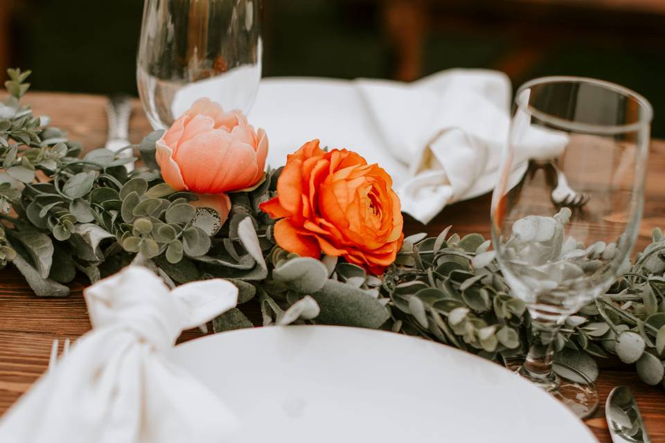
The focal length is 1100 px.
Give the 3D distance separating the orange rose at 337,208 and the wine glass at 569,210. (Unit: cm) Tell me briefly.
It comes to 14.0 centimetres.
What distance is point 204,157 from the camera at? (Unit: cm) Tell me briefly.
Point 204,157 sits about 69.3 centimetres away.
I'd like the distance from the camera to the orange rose at 337,208. (Unit: cm) Tell me briefly.
67.4 centimetres from the camera.
From the camera, how far is the napkin knot at 138,306? (Unit: cm) Tell me briefly.
59.8 centimetres, roughly.
Estimate how far from the lens the wine glass at 569,210 is. (Unit: cm) Tell me briefly.
Its depth is about 66.2 centimetres.
